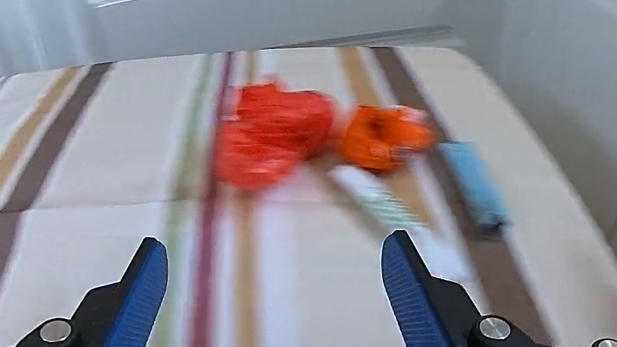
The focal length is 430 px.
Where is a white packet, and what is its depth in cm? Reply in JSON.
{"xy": [373, 200], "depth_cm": 22.5}
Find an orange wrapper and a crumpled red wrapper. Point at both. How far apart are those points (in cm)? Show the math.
Orange wrapper: at (380, 137), depth ~ 25.0 cm
Crumpled red wrapper: at (275, 137), depth ~ 24.0 cm
Difference across the image ~ 6.2 cm
Depth difference = 25.0 - 24.0 = 1.0 cm
Distance = sqrt(difference across the image**2 + depth difference**2) = sqrt(6.2**2 + 1.0**2) = 6.3 cm
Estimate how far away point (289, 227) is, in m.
0.230
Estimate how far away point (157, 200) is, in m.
0.252
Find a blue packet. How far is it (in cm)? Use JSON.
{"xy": [474, 186], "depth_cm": 22.9}
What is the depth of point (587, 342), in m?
0.147
